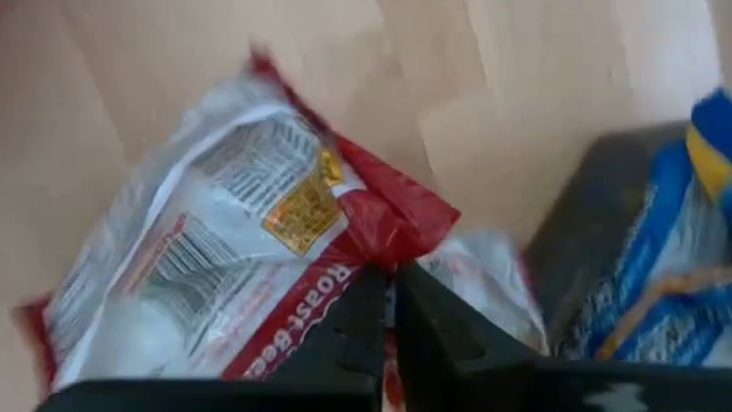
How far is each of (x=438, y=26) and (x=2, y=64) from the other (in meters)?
0.201

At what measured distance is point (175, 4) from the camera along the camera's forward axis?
0.193m

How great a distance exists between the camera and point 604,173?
25.4 centimetres

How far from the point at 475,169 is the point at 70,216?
204mm

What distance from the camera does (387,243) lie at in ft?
0.341

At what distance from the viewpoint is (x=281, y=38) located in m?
0.209

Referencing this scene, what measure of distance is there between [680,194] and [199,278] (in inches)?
8.28

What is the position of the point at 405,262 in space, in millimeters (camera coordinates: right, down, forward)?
(9, 13, 103)

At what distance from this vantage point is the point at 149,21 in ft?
0.628

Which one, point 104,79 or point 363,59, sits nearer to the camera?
point 104,79

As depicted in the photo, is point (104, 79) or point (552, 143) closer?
point (104, 79)

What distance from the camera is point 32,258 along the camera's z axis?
0.624 feet

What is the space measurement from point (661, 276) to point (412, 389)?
0.172 metres

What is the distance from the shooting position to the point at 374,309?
78 millimetres

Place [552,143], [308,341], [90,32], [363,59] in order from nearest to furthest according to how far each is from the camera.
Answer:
[308,341], [90,32], [363,59], [552,143]

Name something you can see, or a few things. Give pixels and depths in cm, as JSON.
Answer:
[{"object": "dark grey tub", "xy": [601, 240], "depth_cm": 23.3}, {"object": "red-and-white Maruchan packet", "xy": [233, 240], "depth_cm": 11.0}]

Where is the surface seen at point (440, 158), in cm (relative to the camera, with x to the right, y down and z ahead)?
(4.0, -2.5, 24.2)

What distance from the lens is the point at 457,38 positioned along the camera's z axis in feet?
0.773
